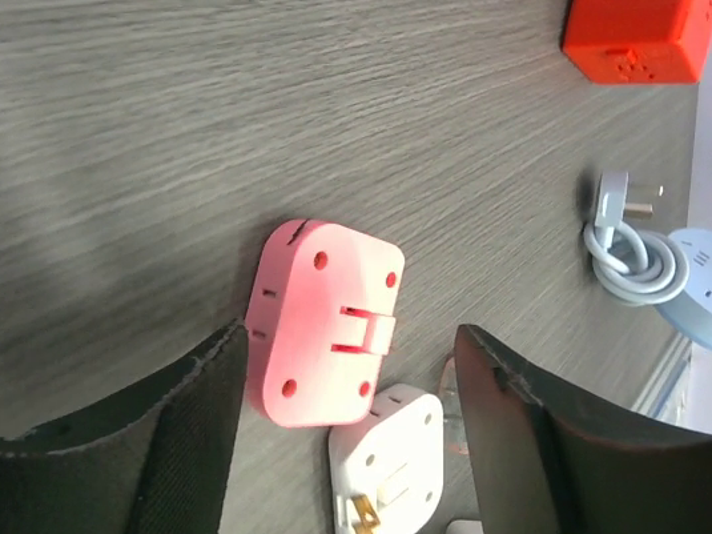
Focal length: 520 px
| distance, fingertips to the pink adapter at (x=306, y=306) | 20 mm |
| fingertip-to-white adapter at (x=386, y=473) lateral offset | Right by 11 mm |
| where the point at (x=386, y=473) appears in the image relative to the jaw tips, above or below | Below |
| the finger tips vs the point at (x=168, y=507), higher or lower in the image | Higher |
